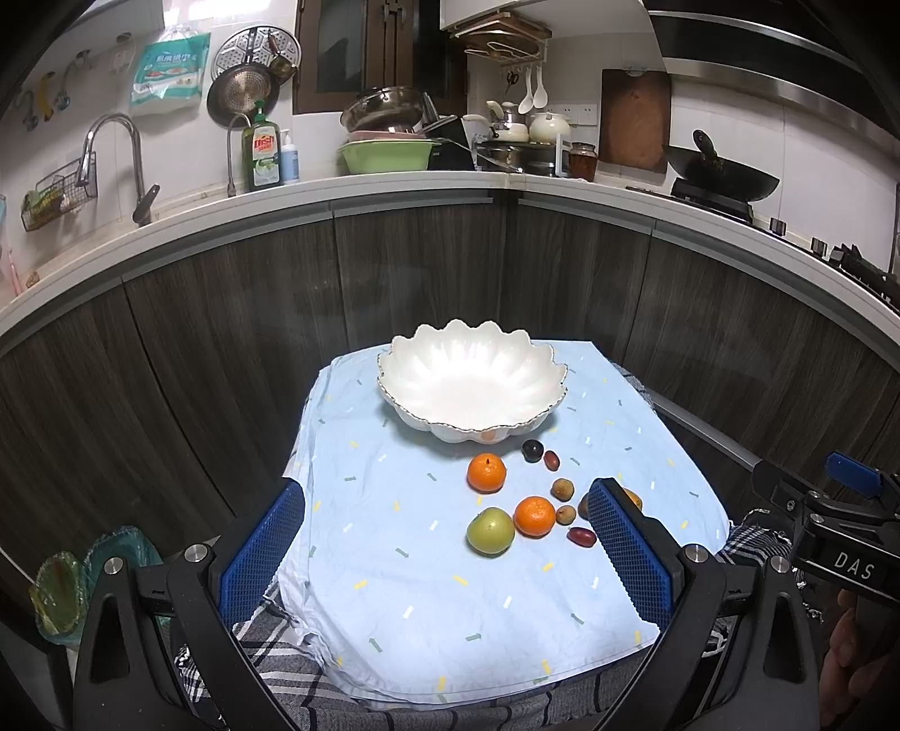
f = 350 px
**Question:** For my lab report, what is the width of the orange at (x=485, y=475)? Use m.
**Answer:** I'd say 0.045 m.

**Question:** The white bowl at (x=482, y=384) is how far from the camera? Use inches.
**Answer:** 22.3 in.

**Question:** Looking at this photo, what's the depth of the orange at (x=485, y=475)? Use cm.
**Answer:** Close to 38.1 cm.

